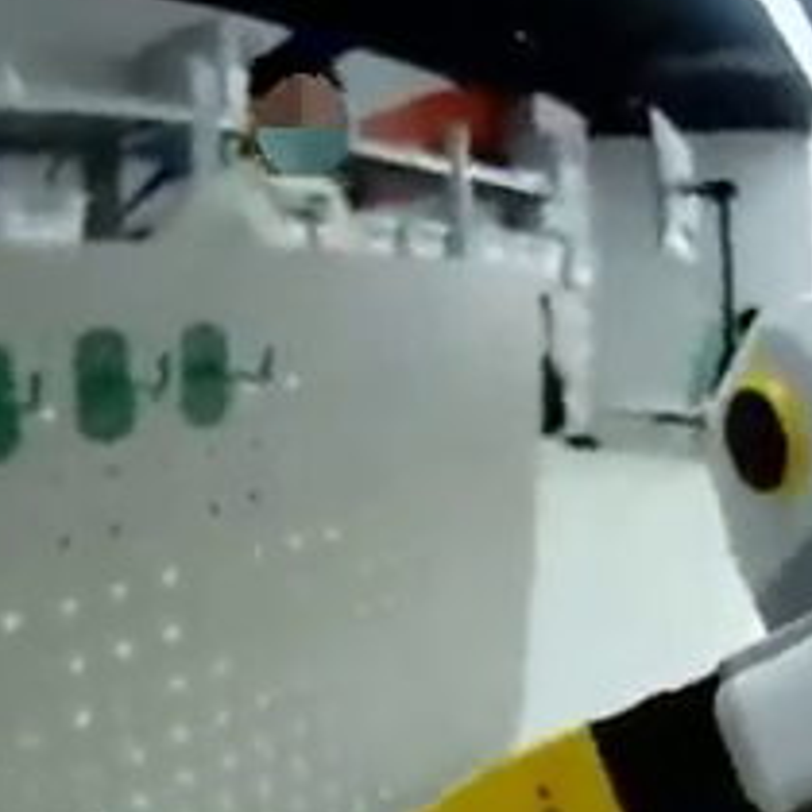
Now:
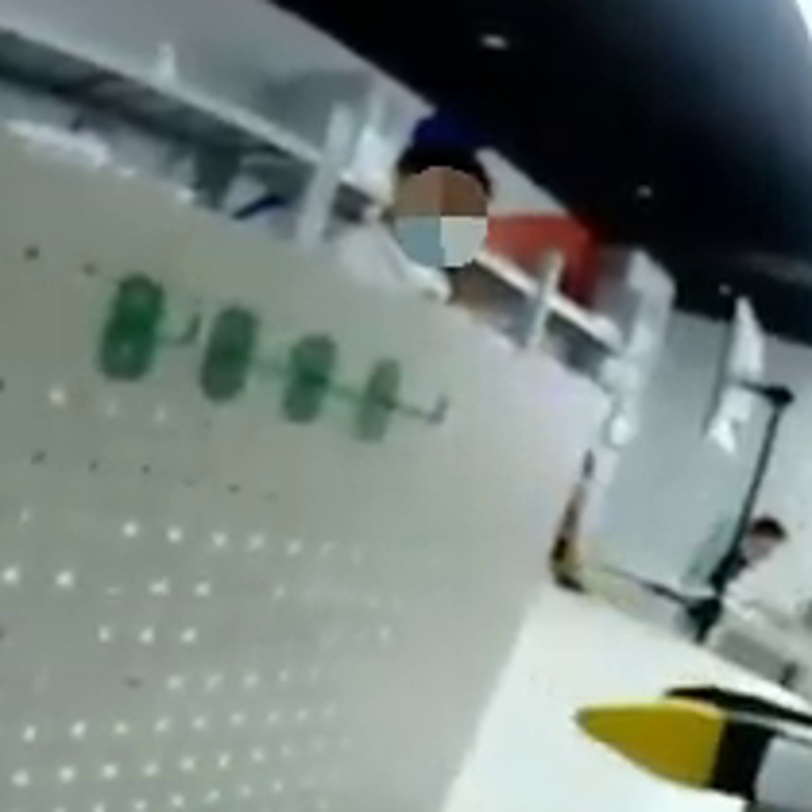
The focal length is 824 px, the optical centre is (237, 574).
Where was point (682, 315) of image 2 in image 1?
[601, 142]
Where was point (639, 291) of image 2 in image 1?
[552, 134]
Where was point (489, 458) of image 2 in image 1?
[437, 377]
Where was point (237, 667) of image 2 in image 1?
[245, 692]
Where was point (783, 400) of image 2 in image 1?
[725, 192]
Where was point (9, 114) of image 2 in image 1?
out of view
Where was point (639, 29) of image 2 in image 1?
out of view
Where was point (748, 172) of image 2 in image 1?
out of view
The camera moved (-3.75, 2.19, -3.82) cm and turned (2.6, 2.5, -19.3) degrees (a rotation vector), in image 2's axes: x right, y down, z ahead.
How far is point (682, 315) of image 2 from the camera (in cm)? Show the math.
Same point in image 1: (601, 142)
Lens distortion: too large to triangulate
Estimated depth ≈ 482.1 cm
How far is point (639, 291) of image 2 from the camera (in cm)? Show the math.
Same point in image 1: (552, 134)
Lens distortion: too large to triangulate
Estimated depth ≈ 450.6 cm
